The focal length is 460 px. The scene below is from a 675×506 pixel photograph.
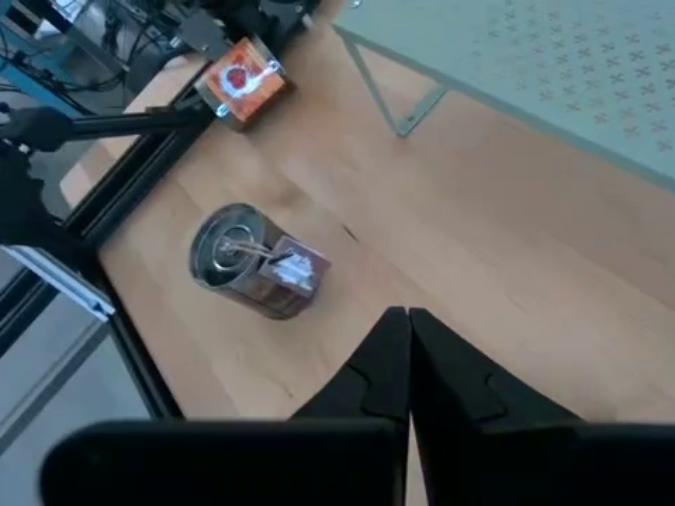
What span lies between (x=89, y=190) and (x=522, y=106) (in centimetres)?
57.7

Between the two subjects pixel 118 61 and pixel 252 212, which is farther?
pixel 118 61

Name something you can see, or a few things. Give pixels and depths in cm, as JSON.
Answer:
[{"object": "orange can", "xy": [246, 79], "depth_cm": 50.3}, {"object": "upright silver can", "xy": [251, 260], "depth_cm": 35.3}]

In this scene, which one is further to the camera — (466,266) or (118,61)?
(118,61)

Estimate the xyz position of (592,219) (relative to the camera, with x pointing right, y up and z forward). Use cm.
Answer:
(19.3, 2.5, 33.1)

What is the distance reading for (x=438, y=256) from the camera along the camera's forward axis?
0.379 meters

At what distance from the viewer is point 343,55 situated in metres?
0.532

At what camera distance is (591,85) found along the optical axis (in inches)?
8.88

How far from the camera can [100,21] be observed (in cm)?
239.1

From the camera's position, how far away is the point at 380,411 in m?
0.060

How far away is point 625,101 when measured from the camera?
0.701ft

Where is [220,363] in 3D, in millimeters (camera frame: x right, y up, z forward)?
(-111, -105, 444)

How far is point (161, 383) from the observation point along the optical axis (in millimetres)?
471

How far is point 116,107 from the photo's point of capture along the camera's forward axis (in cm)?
198.0

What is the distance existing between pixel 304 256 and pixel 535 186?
0.643 ft

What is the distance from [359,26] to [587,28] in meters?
0.154

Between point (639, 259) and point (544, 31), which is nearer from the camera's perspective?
point (544, 31)

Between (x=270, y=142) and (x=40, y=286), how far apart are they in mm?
354
